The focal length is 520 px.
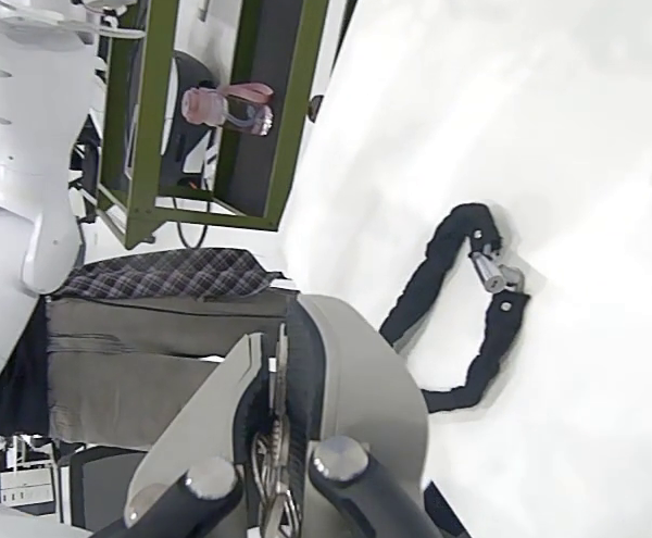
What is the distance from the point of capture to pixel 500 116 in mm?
526

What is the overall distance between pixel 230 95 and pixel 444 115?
2.778 ft

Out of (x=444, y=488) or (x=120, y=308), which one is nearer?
(x=444, y=488)

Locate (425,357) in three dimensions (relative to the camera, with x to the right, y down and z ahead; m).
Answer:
(0.104, 0.100, 0.583)

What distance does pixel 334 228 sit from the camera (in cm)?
74.9

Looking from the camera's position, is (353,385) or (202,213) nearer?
(353,385)

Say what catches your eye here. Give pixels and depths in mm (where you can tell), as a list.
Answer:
- key [274, 443]: 110 mm
- green frame rack [223, 53]

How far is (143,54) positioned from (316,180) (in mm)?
472

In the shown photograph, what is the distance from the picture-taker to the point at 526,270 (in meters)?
0.487

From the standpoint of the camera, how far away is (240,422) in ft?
0.329

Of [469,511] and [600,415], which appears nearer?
[600,415]

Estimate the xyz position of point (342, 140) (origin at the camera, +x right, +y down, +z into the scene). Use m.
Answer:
(0.014, -0.174, 0.747)

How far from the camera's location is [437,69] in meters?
0.601

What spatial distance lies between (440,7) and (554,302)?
13.93 inches

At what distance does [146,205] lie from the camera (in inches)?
42.66

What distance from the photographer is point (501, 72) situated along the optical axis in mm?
530

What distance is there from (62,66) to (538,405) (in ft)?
1.750

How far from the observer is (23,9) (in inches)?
16.55
